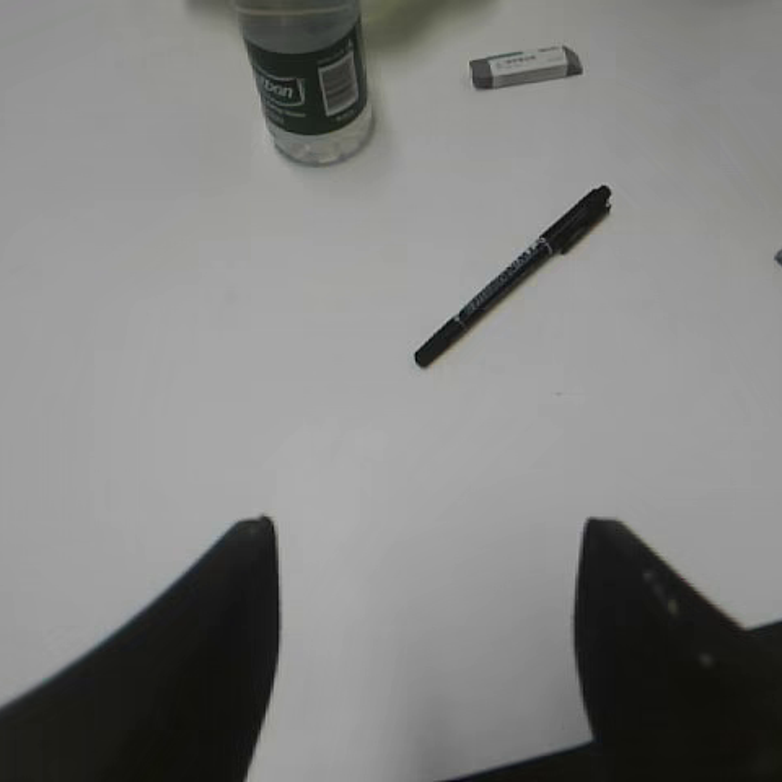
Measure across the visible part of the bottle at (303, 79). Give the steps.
Physical size ≈ 5.6 cm
Endpoints: (255, 85), (367, 73)
Apparent size = √((367 - 255)² + (85 - 73)²) = 113 px
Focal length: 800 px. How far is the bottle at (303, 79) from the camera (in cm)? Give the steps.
Distance = focal length × physical size / apparent size = 800 × 5.6 / 113 = 39.6 cm
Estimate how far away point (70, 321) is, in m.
0.397
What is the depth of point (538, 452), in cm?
35.4
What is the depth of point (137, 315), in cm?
39.7
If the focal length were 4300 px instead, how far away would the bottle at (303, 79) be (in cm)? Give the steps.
Distance = focal length × physical size / apparent size = 4300 × 5.6 / 113 = 213.1 cm
